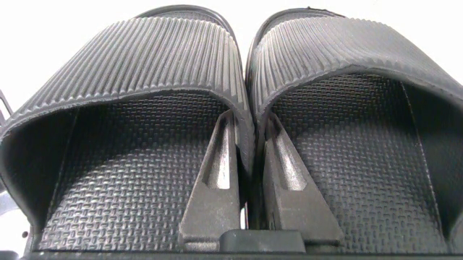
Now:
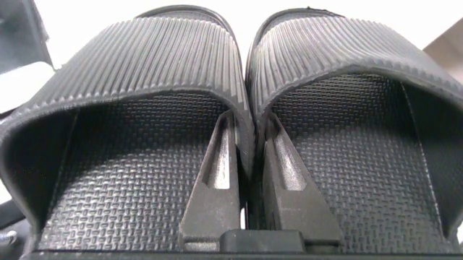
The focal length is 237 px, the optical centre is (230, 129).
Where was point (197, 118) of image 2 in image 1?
moved
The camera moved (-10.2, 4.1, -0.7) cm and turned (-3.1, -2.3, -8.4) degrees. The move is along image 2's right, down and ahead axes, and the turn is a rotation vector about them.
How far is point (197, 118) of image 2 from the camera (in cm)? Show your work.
In image 1: it moved, so can't triangulate
Estimated depth ≈ 12.1 cm
